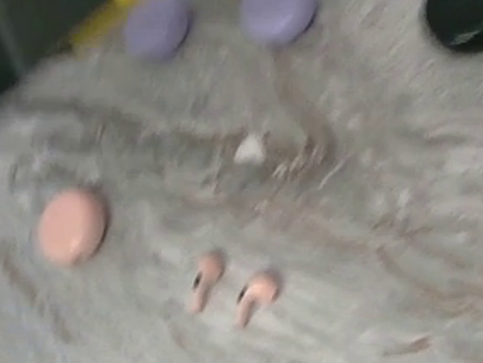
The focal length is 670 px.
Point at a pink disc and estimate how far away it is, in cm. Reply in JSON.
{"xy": [72, 225], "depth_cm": 41.7}
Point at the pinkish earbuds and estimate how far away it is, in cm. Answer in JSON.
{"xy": [208, 280], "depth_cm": 36.3}
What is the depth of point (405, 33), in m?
0.361
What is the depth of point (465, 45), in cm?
32.4
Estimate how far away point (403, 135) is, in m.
0.341
